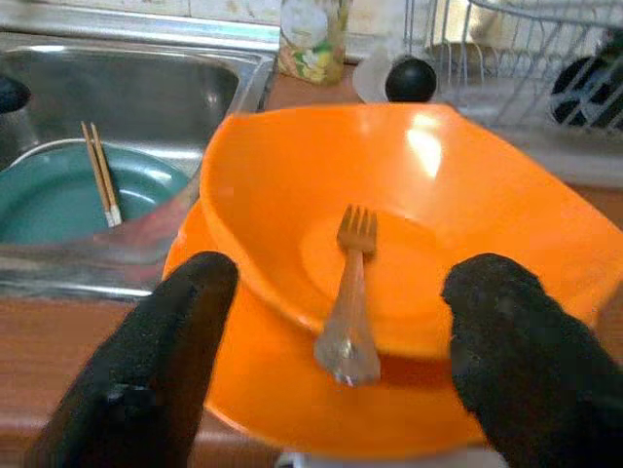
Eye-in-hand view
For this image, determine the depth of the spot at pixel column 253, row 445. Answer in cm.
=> 15.5
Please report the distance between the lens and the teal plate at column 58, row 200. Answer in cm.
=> 42.7
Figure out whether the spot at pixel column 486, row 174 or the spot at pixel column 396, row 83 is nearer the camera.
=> spot at pixel column 486, row 174
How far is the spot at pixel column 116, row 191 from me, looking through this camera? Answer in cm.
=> 44.1
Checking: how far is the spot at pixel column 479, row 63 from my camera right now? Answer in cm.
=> 45.8
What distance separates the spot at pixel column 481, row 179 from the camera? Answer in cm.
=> 23.8
